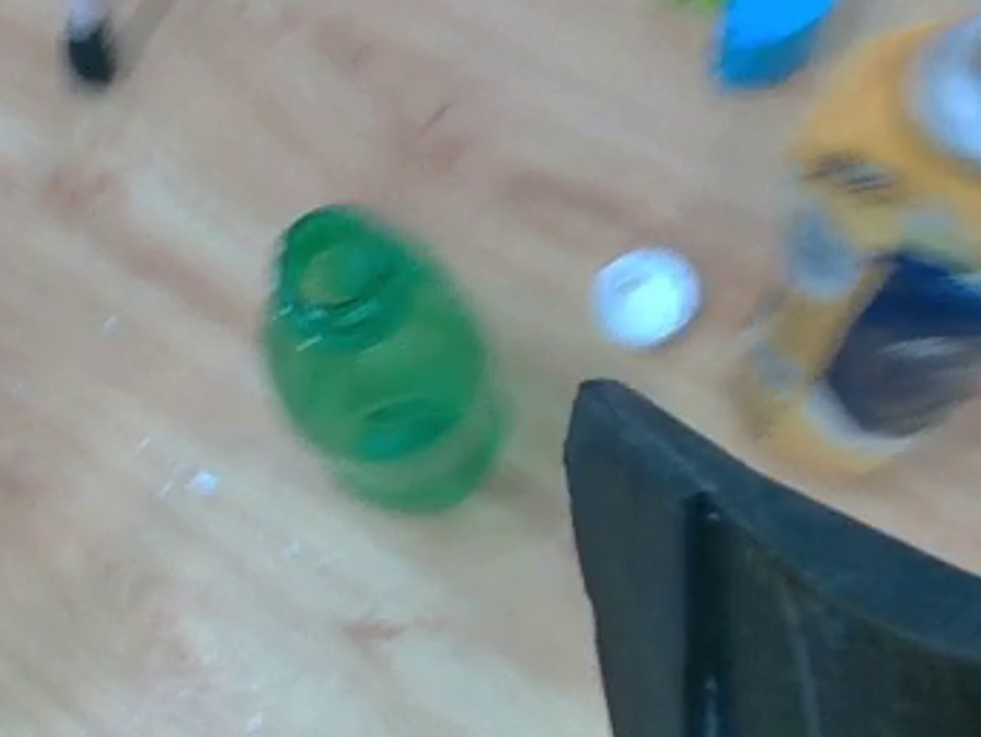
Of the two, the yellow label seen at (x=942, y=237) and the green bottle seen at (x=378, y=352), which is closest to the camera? the yellow label
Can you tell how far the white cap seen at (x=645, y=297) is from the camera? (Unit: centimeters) 41.0cm
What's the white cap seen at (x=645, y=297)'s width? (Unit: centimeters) 3.4cm
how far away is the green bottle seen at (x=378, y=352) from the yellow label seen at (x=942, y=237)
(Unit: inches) 4.7in
